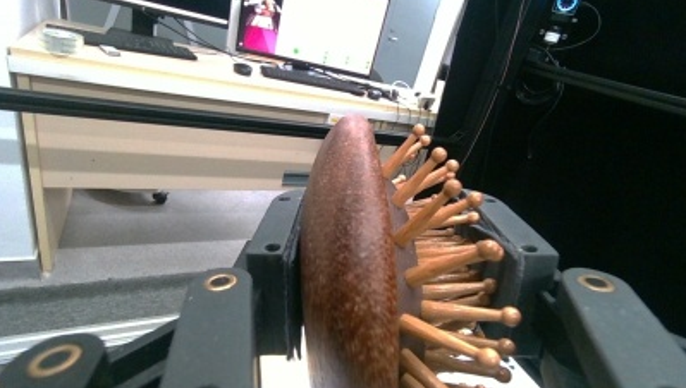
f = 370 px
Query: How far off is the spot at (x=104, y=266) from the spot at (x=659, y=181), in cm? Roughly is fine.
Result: 182
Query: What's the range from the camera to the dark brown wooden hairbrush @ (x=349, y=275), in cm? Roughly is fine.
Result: 7
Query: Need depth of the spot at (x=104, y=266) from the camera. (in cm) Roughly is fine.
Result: 137
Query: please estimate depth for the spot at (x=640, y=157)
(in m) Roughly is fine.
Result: 1.06
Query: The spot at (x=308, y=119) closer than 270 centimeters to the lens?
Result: Yep
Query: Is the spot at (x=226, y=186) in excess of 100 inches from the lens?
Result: Nope
